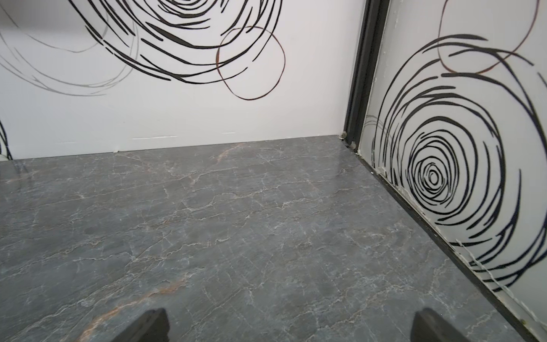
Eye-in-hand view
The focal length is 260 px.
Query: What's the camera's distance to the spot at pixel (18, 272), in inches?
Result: ~10.0 inches
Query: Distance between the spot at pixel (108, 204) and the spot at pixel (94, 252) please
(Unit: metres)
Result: ~0.077 metres
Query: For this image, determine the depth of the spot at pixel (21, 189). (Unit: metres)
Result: ~0.359 metres
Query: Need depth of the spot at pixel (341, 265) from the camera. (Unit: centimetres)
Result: ~25.9 centimetres
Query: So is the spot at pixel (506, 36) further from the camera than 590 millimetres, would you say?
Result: no
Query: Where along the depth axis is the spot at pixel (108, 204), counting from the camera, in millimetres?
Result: ~336 millimetres
